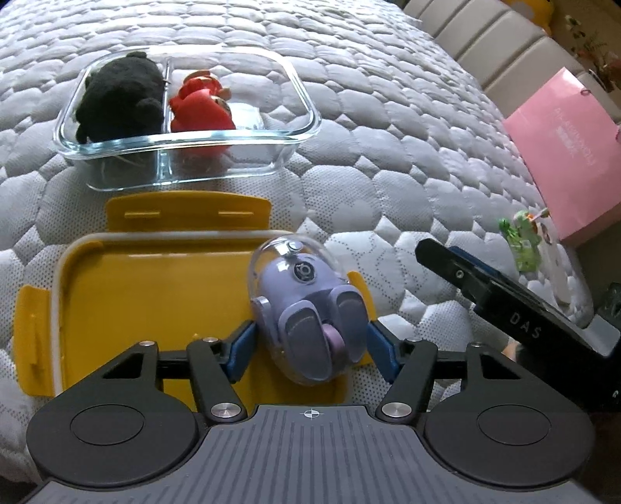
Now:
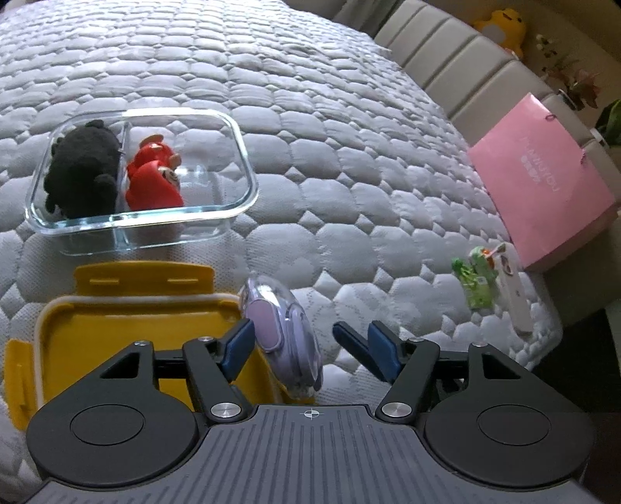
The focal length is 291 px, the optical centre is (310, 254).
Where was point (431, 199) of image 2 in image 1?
[475, 160]
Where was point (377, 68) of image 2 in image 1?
[410, 36]
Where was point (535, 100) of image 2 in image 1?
[569, 74]
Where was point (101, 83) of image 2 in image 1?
[134, 34]
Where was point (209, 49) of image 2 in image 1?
[243, 7]
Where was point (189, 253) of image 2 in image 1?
[241, 188]
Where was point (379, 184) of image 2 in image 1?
[426, 140]
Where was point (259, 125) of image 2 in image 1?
[305, 74]
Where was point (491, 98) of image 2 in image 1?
[524, 71]
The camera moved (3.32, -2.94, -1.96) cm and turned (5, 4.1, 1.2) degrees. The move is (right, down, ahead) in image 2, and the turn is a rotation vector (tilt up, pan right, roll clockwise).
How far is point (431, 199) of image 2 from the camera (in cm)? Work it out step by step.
Same point in image 1: (475, 160)
Lens distortion: too large to triangulate
Depth ≈ 44.0 cm
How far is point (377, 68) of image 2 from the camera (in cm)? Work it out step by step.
Same point in image 1: (410, 36)
Lens distortion: too large to triangulate
Depth ≈ 76.5 cm
